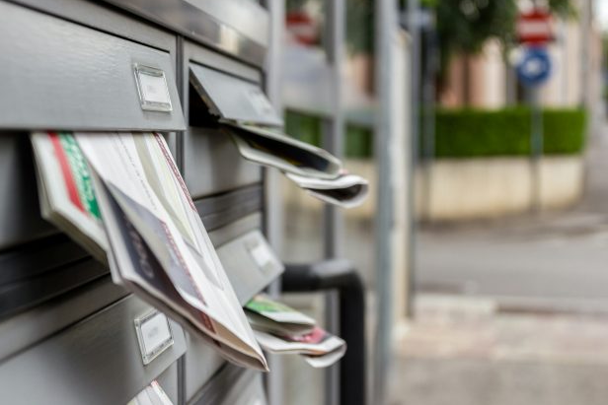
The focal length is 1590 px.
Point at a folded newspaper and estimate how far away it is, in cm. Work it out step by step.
Pixel: (142, 230)
Edges: (55, 133), (266, 368)
Span in pixels = √((266 − 55)² + (368 − 133)²) = 316 px
Actual span ≈ 24.5 cm
Distance = focal length × actual span ÷ span in pixels = 1590 × 24.5 ÷ 316 = 123.3 cm
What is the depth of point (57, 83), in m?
1.23
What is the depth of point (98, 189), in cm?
121.2
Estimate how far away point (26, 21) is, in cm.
120.4
